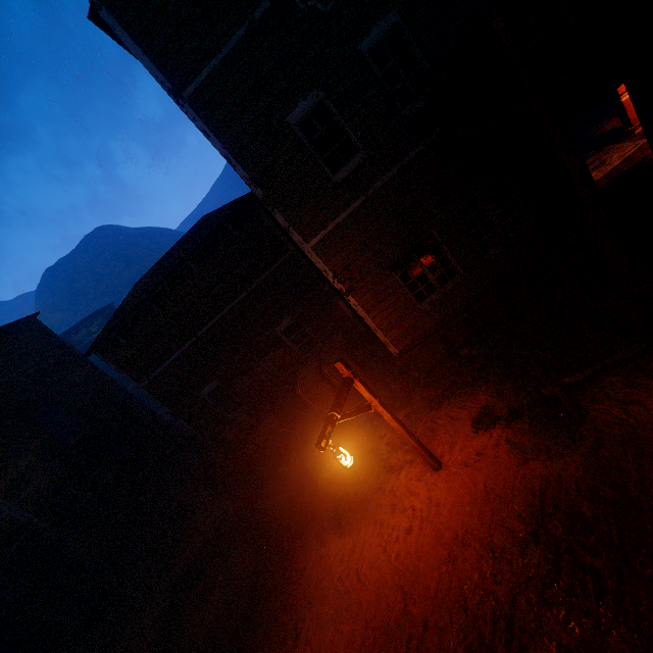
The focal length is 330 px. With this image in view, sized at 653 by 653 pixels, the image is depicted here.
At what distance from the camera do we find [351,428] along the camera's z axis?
33.3 feet

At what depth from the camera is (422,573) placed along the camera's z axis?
563 centimetres

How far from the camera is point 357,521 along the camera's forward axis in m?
7.38

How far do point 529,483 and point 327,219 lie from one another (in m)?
6.66

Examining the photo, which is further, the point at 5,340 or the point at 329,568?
the point at 5,340

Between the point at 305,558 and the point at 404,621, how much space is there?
9.81ft

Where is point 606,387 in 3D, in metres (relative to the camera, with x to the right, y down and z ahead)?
(5.01, 1.09, 5.84)

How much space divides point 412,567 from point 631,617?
3.01 meters

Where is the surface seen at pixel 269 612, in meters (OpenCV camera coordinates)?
(-1.24, 6.29, 7.18)

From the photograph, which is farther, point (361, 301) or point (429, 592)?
point (361, 301)

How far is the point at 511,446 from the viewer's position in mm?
6094

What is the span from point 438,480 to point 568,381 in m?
3.14

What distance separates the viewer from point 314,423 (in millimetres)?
11859

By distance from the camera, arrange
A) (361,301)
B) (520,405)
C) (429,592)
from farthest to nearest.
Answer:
(361,301) > (520,405) > (429,592)

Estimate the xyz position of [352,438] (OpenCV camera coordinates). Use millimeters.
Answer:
(779, 3344, 9773)

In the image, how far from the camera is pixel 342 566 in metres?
6.77

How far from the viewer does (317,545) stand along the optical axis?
766cm

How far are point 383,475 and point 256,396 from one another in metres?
6.52

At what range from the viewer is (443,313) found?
8.84 m

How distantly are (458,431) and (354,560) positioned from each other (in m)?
3.48

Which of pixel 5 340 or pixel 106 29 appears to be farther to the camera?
pixel 5 340

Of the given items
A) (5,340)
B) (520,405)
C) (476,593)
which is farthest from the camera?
(5,340)

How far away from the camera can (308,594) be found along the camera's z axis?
6.85 metres
